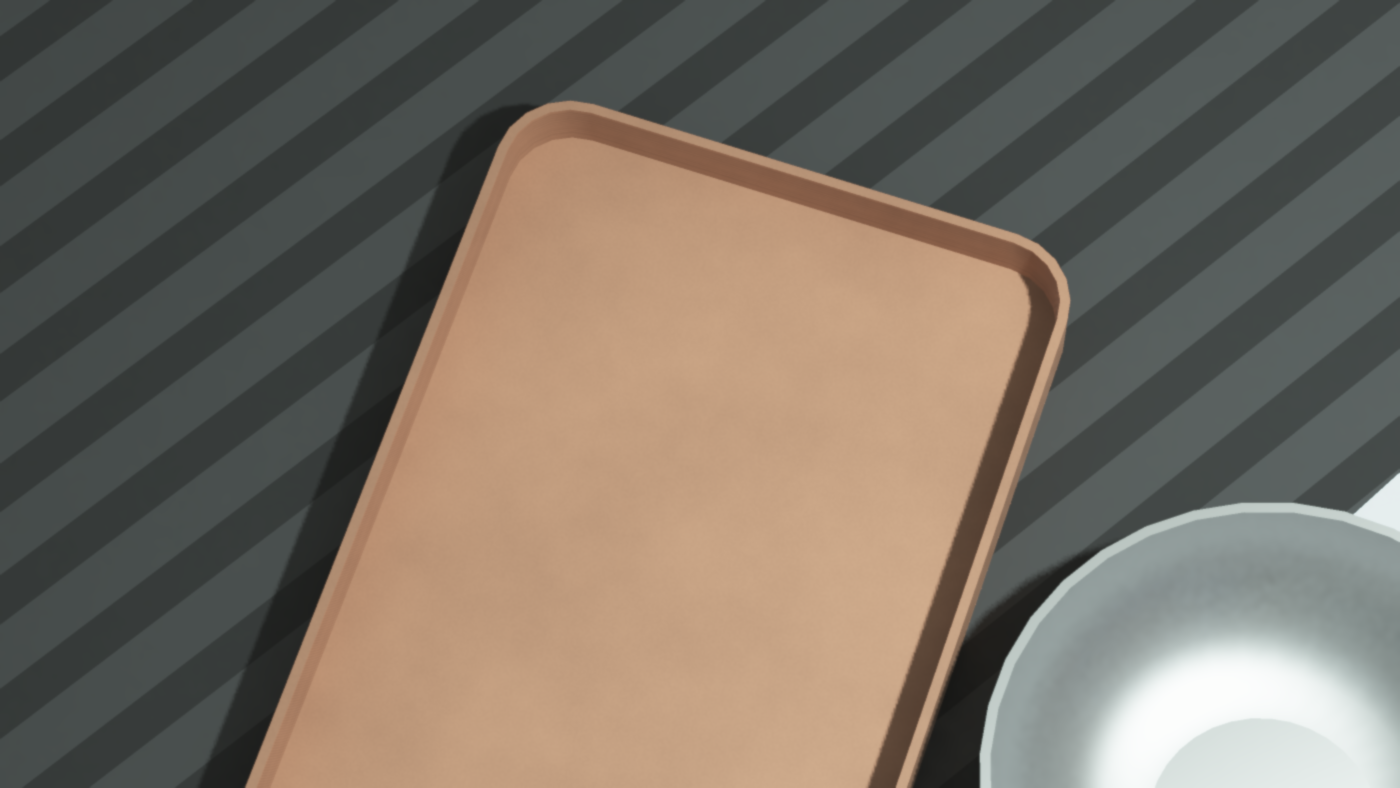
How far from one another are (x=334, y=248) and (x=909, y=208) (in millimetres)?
182

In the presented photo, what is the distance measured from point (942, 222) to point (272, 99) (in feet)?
0.72

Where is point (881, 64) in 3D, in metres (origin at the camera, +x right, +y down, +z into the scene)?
(0.058, -0.105, 1.664)

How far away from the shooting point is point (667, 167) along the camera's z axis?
1.65m

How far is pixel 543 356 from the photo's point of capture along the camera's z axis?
162.2 cm

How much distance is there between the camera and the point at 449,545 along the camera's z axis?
1.60 m

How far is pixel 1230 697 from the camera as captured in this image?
157.6 centimetres

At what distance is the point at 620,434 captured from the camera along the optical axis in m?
1.61

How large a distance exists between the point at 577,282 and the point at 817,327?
0.08 meters

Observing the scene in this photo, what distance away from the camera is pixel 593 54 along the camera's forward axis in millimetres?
1666

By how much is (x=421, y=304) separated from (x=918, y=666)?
0.643 feet

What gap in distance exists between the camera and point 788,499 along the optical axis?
160.4cm

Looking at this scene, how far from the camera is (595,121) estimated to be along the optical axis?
5.371ft

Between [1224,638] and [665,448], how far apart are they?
182mm

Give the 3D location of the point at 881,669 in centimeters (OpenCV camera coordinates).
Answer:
(5.5, 8.4, 158.2)

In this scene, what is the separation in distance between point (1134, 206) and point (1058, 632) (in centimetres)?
16.2

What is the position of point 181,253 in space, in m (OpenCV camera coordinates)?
(-0.163, -0.044, 1.640)

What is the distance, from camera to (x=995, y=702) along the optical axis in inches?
60.18
